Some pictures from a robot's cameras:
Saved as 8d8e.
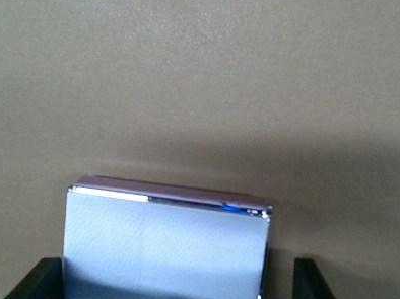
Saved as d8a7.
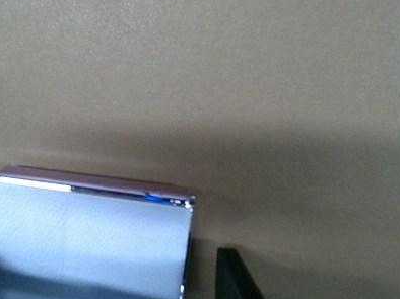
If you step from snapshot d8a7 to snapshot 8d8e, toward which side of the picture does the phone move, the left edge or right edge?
Right edge
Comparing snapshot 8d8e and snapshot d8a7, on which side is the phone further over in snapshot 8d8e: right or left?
Right
